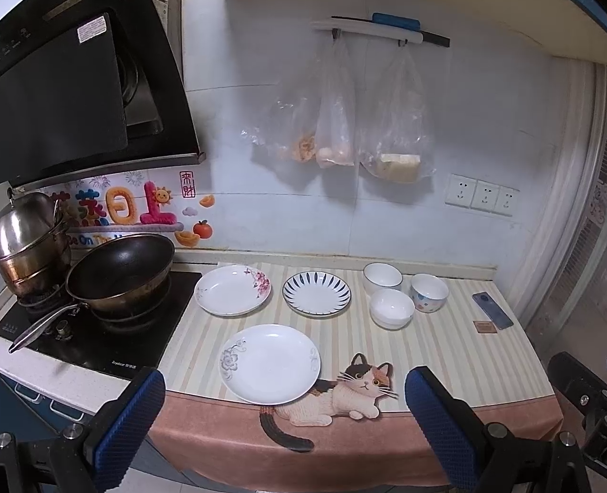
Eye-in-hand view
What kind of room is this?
A kitchen
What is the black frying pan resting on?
The frying pan is on the black stove.
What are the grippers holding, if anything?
Nothing
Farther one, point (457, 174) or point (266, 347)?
point (457, 174)
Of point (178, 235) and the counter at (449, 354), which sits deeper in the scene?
point (178, 235)
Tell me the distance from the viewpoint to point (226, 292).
75.3 cm
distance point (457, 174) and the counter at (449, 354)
46.7 cm
